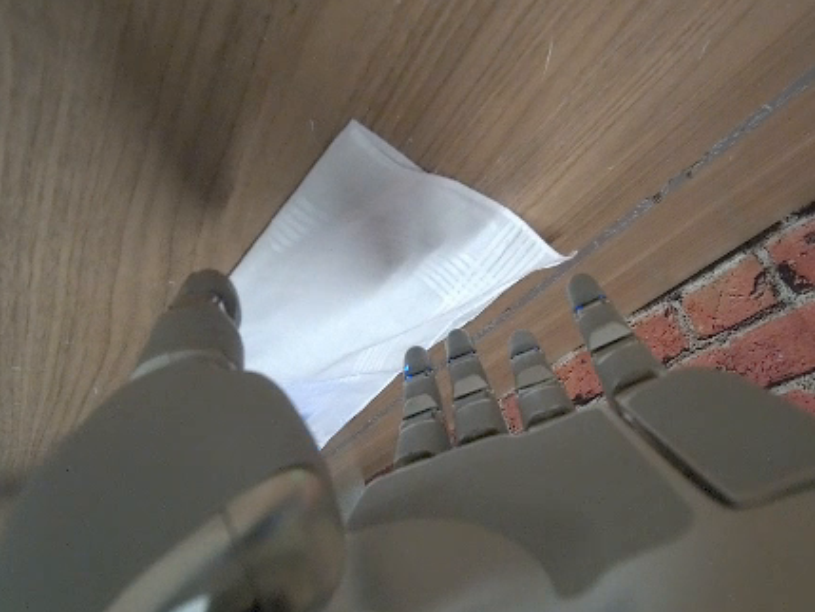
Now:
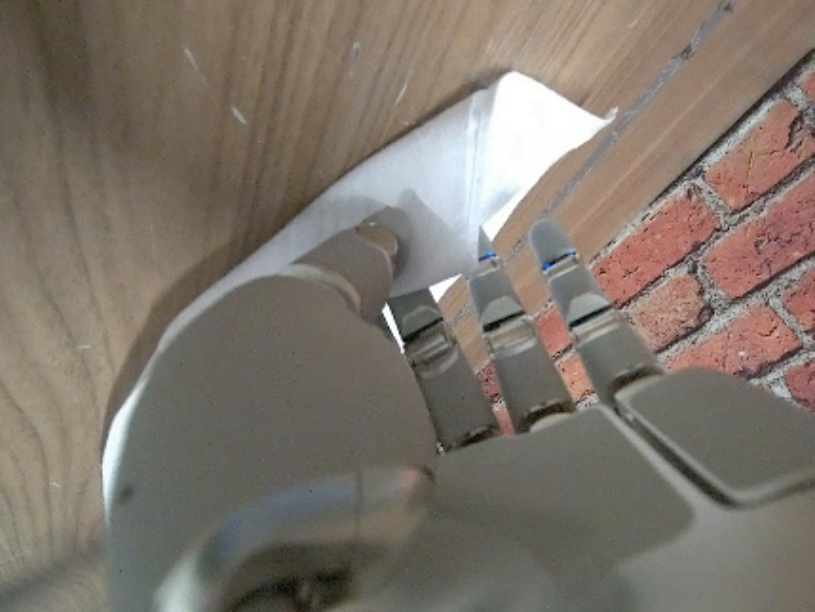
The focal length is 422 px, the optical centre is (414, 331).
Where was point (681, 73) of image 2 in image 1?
[654, 210]
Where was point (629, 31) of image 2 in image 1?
[608, 171]
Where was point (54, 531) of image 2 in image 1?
[69, 434]
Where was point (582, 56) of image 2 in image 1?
[570, 179]
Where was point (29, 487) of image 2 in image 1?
[79, 384]
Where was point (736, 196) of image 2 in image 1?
[705, 325]
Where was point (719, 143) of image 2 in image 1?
[696, 277]
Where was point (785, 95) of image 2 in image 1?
[754, 253]
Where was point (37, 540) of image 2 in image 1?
[55, 439]
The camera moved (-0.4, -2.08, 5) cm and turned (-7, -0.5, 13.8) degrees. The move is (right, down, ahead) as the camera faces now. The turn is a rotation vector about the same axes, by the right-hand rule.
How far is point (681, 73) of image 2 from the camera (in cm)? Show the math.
Same point in image 1: (654, 210)
Lens distortion: small, but non-square pixels can throw off triangulation
Depth by eye ≈ 24.8 cm
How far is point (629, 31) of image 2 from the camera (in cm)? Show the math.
Same point in image 1: (608, 171)
Lens distortion: small, but non-square pixels can throw off triangulation
Depth by eye ≈ 18.0 cm
